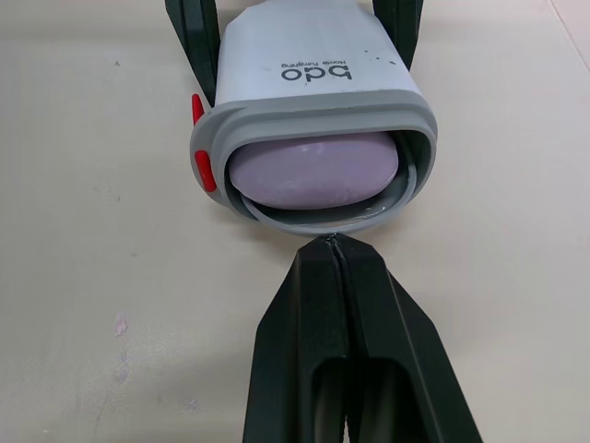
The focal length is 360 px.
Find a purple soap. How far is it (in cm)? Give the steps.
Location: (328, 171)
Endpoints: (232, 180), (397, 165)
Size in pixels = √((397 − 232)² + (180 − 165)²) = 166 px
Actual size ≈ 4.9 cm
Depth = focal length × actual size / size in pixels = 360 × 4.9 / 166 = 10.6 cm
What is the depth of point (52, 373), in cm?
10.4
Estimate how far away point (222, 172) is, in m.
0.107
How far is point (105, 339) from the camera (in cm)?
11.0
